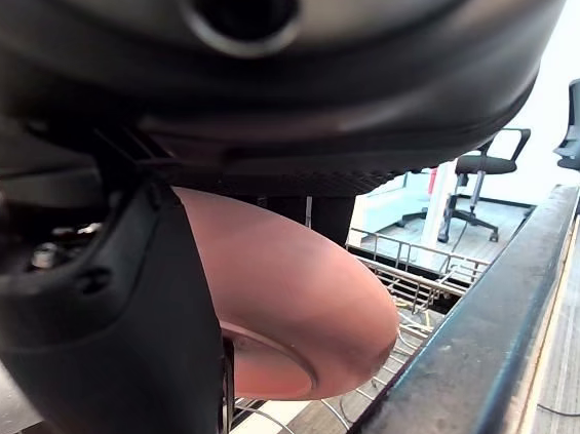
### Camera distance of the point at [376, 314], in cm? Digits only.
10.4

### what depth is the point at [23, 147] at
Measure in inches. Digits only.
1.9

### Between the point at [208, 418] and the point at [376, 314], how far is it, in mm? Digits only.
60

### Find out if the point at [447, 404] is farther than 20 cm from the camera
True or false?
false

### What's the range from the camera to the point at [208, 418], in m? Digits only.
0.072

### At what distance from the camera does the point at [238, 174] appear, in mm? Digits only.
76

